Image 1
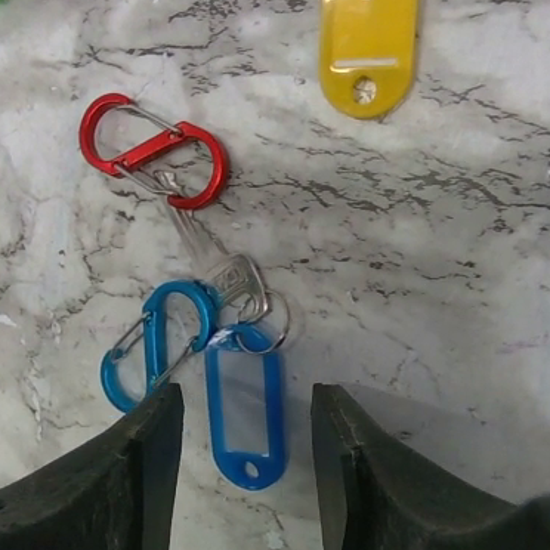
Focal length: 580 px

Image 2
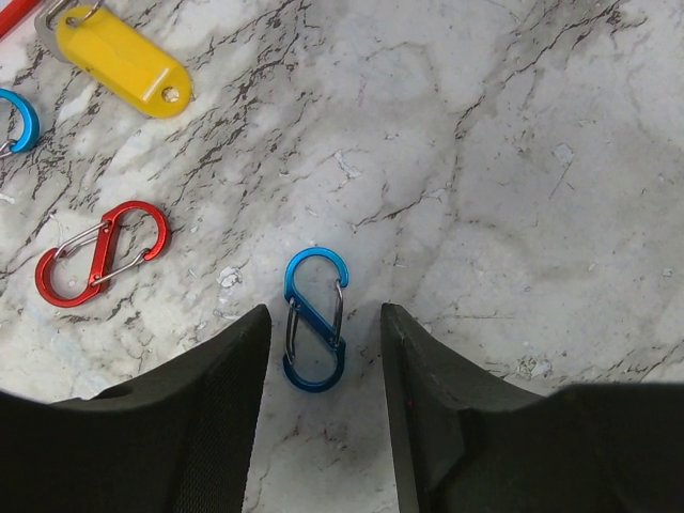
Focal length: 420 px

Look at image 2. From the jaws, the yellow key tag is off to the left as seen in the photo.
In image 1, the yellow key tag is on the right.
